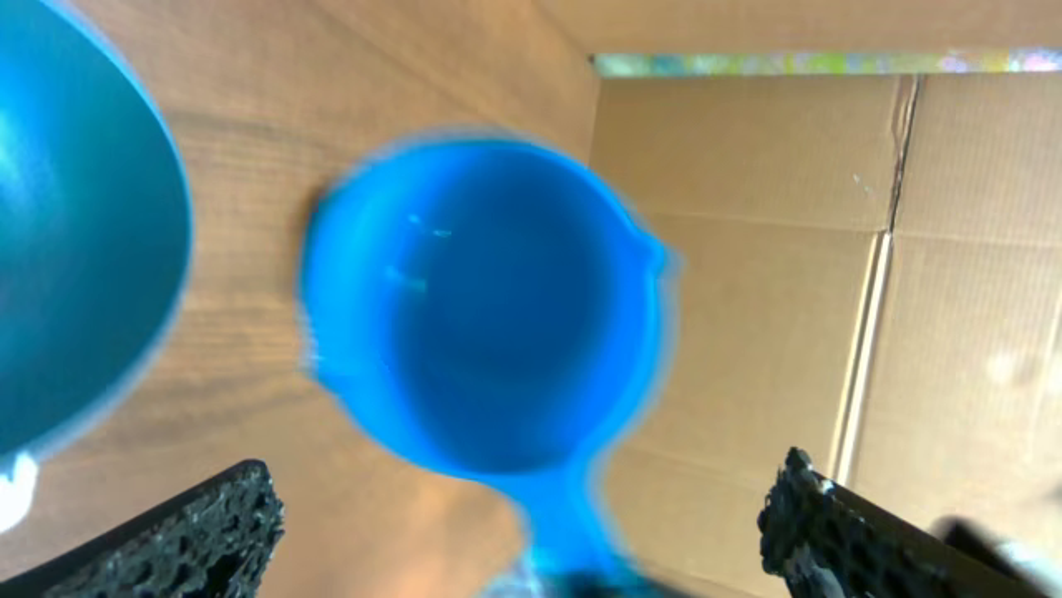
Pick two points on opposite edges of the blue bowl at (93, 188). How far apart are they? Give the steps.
Actual size: about 13.6 cm
Opposite edges: (95, 35), (95, 419)
Size in the image = 419 - 35 = 384 px
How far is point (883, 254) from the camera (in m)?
0.77
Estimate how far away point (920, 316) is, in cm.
75.3
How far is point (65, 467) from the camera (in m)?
0.28
